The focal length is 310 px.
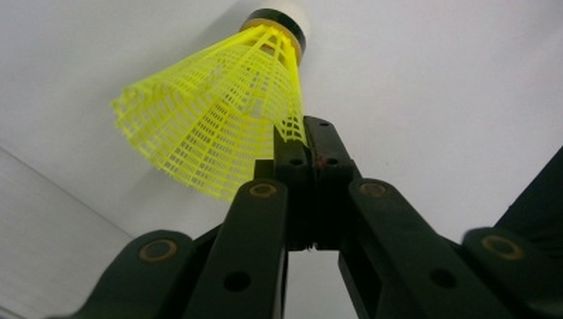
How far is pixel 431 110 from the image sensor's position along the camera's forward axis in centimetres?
18.1

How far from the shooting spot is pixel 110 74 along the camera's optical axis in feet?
0.42

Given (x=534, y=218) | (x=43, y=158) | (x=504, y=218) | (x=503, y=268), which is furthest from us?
(x=534, y=218)

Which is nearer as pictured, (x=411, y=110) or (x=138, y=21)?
(x=138, y=21)

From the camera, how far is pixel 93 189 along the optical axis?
5.30 inches

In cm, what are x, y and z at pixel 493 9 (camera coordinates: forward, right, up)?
(18.3, 12.8, 9.1)

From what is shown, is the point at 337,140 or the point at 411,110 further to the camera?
the point at 411,110

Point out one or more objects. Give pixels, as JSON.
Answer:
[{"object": "shuttlecock", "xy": [218, 113]}]

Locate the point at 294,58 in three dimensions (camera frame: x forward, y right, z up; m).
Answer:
(0.118, 0.005, 0.039)

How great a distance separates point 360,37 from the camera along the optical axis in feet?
0.53

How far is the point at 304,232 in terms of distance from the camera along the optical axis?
89 millimetres

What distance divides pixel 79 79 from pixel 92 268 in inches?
3.30

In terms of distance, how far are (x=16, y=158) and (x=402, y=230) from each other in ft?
0.48

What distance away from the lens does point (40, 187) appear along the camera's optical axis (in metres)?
0.13

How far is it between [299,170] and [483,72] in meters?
0.17

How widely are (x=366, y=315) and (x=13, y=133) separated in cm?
14.5

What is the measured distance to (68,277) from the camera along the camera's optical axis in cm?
13.7

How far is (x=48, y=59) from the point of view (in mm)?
122
